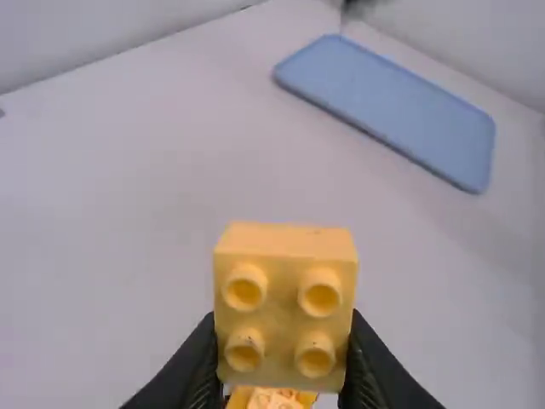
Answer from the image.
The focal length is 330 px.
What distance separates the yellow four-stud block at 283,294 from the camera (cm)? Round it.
Roughly 7 centimeters

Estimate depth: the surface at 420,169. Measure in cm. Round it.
Roughly 50 centimeters

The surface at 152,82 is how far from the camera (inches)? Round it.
Roughly 18 inches

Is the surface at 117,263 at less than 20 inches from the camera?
Yes

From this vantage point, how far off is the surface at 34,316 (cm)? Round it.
Roughly 24 centimeters

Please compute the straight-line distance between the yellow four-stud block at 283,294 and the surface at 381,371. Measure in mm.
Roughly 25 millimeters

